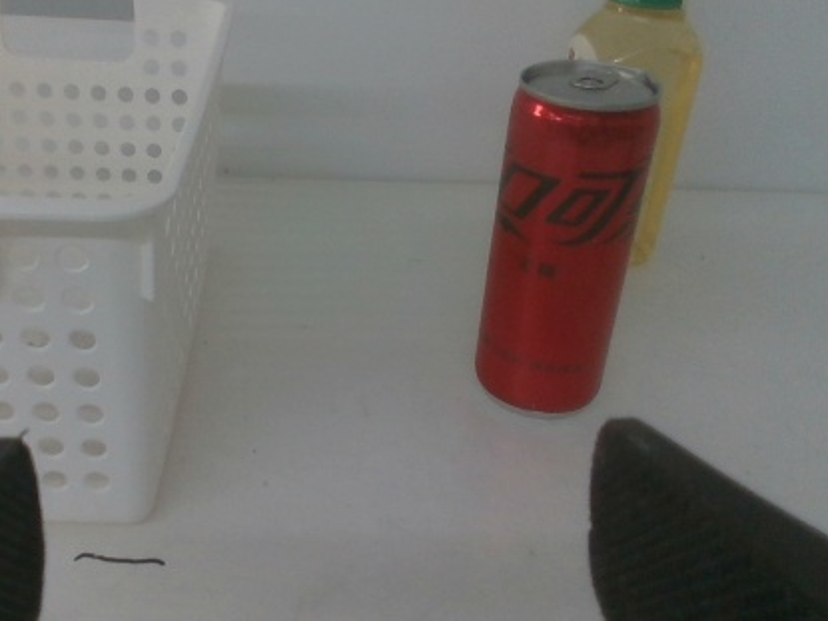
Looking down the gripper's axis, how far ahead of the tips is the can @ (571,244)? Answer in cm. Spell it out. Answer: twenty-three centimetres
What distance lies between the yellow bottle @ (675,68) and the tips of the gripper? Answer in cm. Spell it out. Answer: forty-one centimetres
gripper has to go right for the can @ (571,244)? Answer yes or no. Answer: yes
